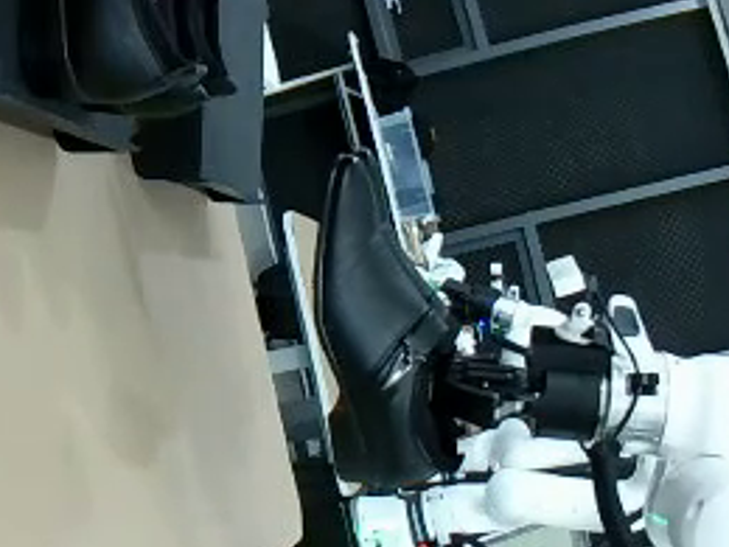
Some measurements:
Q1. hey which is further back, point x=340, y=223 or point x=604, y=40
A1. Point x=604, y=40

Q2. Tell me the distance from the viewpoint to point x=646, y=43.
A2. 495 centimetres

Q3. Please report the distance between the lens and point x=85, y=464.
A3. 66 centimetres

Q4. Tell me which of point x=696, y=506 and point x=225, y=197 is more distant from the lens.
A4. Point x=225, y=197

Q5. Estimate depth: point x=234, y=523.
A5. 94 centimetres

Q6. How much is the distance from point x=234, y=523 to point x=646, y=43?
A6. 452 centimetres

